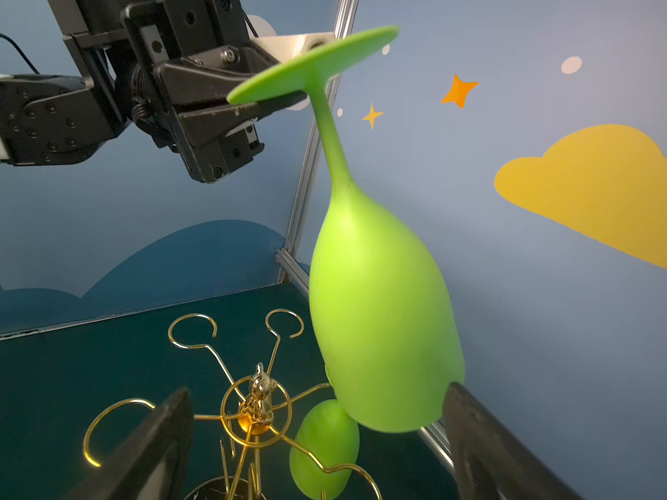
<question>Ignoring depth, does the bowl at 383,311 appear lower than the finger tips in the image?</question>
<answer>No.</answer>
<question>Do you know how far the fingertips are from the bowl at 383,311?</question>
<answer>0.051 meters, roughly.</answer>
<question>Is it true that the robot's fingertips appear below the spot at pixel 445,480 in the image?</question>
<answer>No.</answer>
